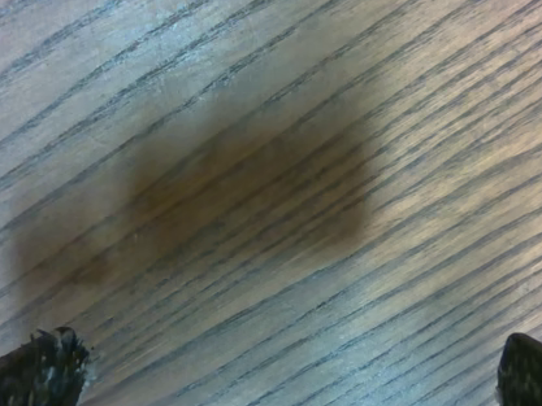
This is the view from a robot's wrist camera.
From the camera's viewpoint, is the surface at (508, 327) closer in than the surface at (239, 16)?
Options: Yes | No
No
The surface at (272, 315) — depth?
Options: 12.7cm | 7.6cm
12.7cm
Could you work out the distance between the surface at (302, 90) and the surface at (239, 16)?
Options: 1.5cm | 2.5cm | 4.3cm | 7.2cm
2.5cm
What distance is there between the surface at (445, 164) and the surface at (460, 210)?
1.6cm.
